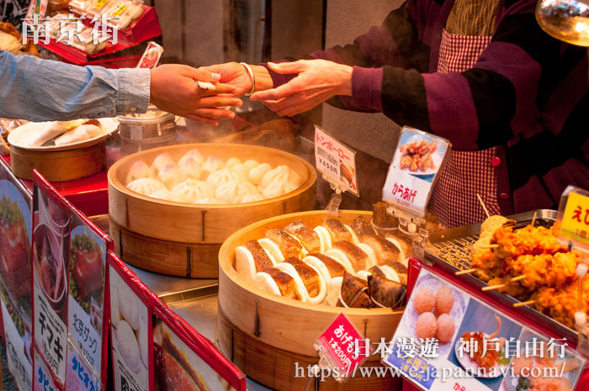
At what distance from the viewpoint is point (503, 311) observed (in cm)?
141

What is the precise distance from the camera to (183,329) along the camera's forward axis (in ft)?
6.08

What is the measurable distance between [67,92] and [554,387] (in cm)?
222

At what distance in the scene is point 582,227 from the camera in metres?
1.33

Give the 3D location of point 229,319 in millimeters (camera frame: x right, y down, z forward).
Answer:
(-231, 437, 2070)

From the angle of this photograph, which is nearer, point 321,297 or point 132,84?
point 321,297

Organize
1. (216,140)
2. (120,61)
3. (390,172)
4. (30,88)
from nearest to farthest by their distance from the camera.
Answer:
(390,172) < (30,88) < (216,140) < (120,61)

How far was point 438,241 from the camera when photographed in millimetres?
1714

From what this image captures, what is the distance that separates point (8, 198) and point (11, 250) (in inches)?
13.3

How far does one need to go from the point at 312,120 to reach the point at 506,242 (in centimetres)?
308

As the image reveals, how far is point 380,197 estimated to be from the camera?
10.9ft

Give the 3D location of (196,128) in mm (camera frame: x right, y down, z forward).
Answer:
(-701, -481, 4188)

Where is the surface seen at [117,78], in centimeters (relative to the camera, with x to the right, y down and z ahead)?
(-80, -53, 263)

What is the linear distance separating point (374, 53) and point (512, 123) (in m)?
1.13

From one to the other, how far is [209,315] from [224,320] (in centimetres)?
35

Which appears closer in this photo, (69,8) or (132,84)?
(132,84)

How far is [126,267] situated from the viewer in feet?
7.25

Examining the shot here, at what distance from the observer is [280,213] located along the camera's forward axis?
109 inches

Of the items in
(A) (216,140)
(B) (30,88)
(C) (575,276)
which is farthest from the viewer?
(A) (216,140)

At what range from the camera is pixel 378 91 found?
2051 mm

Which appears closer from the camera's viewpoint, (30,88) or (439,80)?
(439,80)

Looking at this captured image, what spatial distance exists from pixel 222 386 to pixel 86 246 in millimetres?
1139

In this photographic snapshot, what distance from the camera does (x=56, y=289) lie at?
290cm
